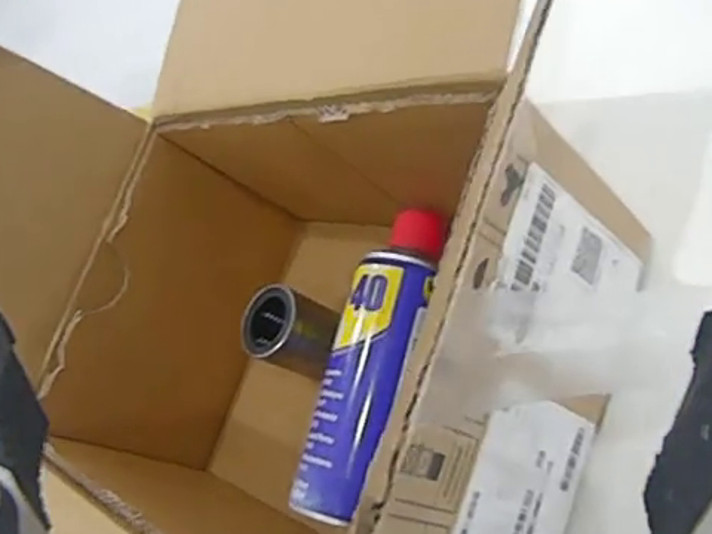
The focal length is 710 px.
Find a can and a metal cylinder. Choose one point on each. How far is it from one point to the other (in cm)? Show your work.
Can: at (383, 312), depth ≈ 41.5 cm
Metal cylinder: at (284, 328), depth ≈ 44.7 cm
Difference across the image ≈ 6.4 cm
Depth difference = 44.7 − 41.5 = 3.2 cm
Total distance = √(difference across the image² + depth difference²) = √(6.4² + 3.2²) = 7.2 cm
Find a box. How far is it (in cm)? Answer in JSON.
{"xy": [343, 79], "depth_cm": 35.6}
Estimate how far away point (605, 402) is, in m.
0.38
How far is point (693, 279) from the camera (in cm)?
37.8
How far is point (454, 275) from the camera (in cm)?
26.9
